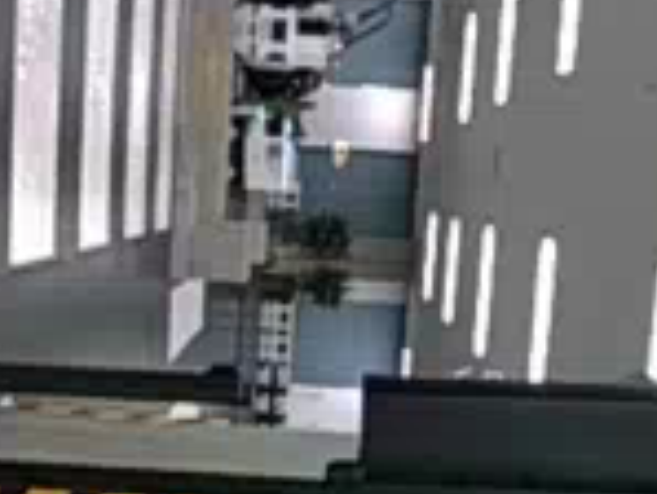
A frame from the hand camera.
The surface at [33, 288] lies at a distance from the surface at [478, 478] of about 8 feet.
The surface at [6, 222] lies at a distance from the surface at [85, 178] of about 3 feet.
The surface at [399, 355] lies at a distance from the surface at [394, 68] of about 12 feet.
